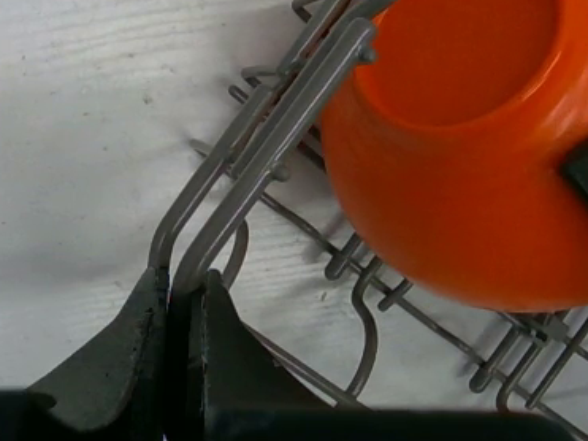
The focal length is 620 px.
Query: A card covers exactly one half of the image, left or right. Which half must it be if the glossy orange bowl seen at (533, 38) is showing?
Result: left
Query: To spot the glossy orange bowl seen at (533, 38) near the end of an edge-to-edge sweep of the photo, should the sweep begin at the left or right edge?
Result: left
